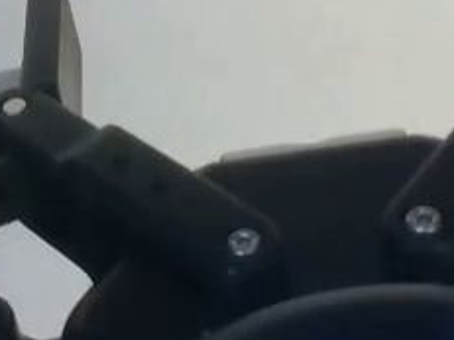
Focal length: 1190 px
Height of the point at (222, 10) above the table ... 0 mm
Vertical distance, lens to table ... 466 mm
